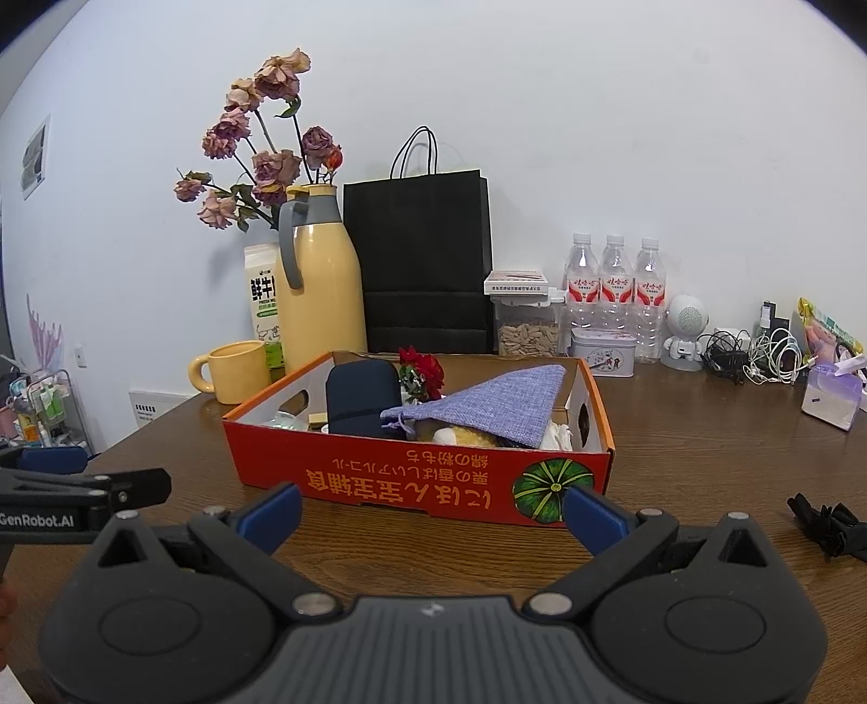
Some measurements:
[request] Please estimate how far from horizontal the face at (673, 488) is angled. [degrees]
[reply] 0°
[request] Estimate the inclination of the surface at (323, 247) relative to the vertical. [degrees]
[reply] 19°
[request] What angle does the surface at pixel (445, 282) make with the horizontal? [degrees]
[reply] 86°
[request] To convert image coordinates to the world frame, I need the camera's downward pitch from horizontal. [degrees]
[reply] 15°
